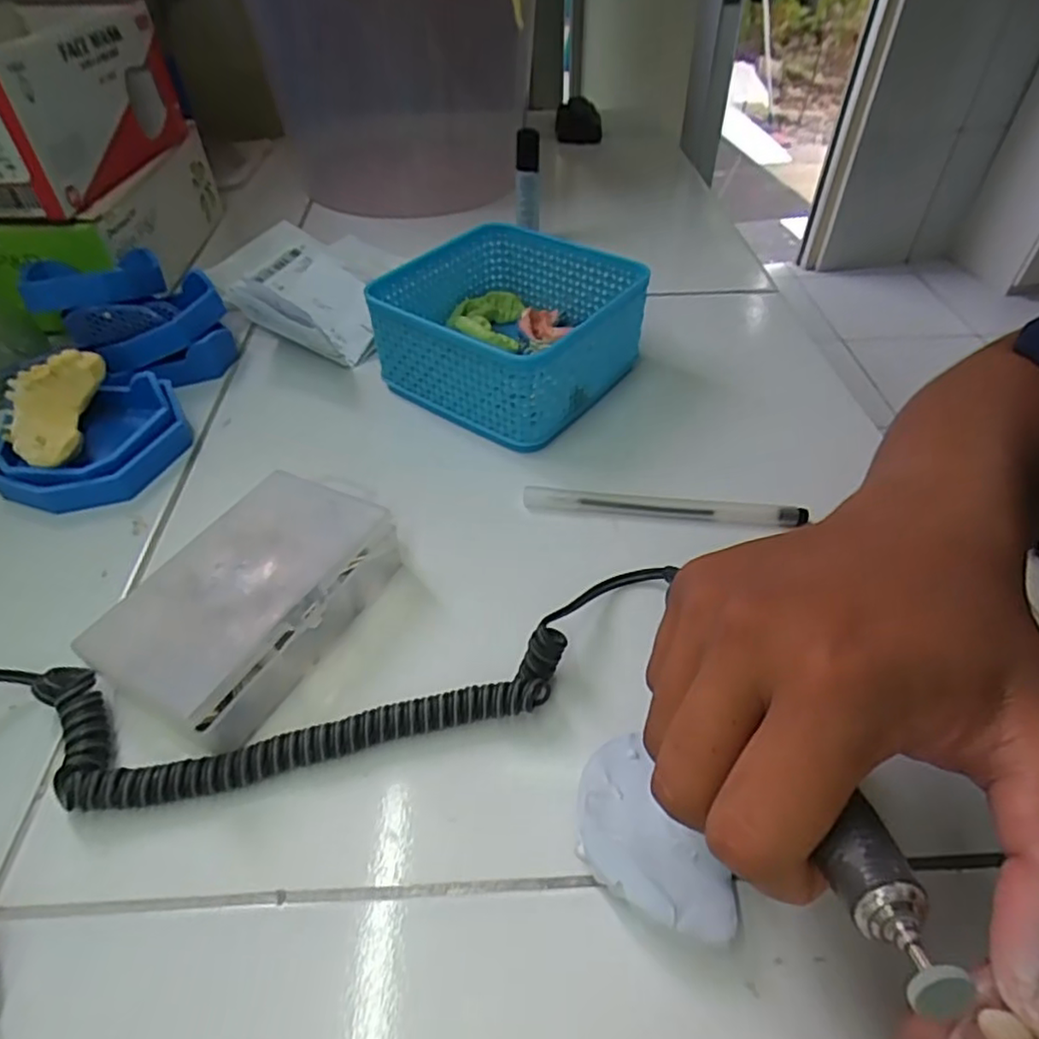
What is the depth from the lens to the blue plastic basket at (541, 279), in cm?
39.8
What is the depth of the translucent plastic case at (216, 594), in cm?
27.4
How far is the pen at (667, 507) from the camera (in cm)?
33.1
